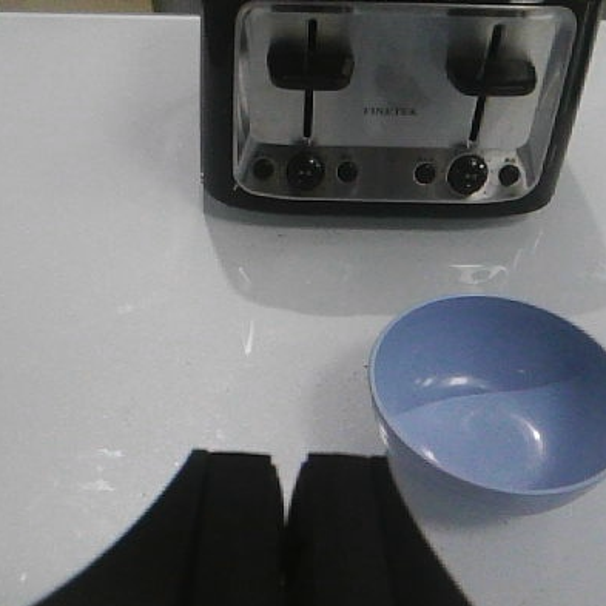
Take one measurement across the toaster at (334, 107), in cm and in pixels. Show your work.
Physical span ≈ 25.2 cm
Edge pixels: (201, 107), (575, 107)
Span in pixels = 575 − 201 = 374 px
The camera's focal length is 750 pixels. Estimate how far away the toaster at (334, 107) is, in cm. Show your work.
Depth = focal length × physical span ÷ span in pixels = 750 × 25.2 ÷ 374 = 50.5 cm
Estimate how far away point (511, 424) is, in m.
0.435
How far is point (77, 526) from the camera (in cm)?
38.8
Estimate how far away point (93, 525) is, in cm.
38.9
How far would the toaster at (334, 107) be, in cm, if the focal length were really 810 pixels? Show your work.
Depth = focal length × physical span ÷ span in pixels = 810 × 25.2 ÷ 374 = 54.6 cm
